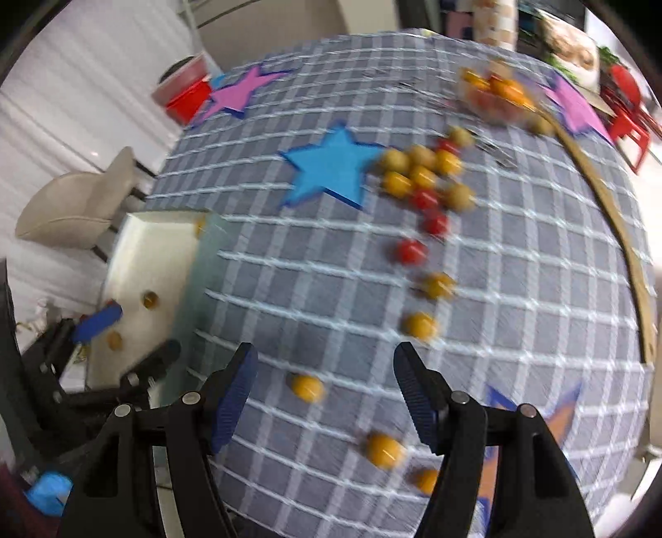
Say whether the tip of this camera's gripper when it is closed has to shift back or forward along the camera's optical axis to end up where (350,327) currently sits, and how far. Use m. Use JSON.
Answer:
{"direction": "forward", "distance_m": 0.069}

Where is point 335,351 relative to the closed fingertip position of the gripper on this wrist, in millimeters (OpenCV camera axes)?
(7, 18, 67)

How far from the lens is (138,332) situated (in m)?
0.264

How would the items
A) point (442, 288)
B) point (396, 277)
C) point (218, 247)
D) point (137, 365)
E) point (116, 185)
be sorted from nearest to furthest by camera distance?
point (137, 365)
point (442, 288)
point (396, 277)
point (218, 247)
point (116, 185)

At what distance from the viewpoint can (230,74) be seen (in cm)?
43.2

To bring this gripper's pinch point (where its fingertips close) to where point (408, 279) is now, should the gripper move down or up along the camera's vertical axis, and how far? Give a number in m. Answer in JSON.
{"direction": "up", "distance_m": 0.038}

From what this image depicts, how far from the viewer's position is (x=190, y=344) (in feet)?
0.769

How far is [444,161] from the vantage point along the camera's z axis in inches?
7.68

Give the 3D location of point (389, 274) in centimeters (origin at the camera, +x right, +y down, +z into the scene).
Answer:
(5.2, -0.6, 20.1)

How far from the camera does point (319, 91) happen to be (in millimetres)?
302

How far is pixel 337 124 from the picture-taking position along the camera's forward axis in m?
0.268

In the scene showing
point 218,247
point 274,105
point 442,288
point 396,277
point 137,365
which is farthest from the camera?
point 274,105

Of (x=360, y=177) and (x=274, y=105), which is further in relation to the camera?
(x=274, y=105)

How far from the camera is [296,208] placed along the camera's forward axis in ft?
0.806

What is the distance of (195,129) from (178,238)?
0.256m

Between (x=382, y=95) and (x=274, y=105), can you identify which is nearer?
(x=382, y=95)

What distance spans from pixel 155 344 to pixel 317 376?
0.670ft

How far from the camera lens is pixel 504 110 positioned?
6.97 inches

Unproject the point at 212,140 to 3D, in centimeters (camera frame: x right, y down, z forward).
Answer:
(-18.3, -23.1, 33.9)

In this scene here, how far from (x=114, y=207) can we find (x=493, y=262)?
1165 mm

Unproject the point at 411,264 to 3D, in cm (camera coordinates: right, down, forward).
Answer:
(6.7, -1.4, 19.0)

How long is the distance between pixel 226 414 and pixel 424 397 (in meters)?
0.068

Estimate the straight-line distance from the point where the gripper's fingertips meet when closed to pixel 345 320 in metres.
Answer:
0.074

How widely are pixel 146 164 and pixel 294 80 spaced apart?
1.502 metres

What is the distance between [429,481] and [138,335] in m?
0.357

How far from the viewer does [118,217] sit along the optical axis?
3.873 feet

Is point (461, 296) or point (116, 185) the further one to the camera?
point (116, 185)
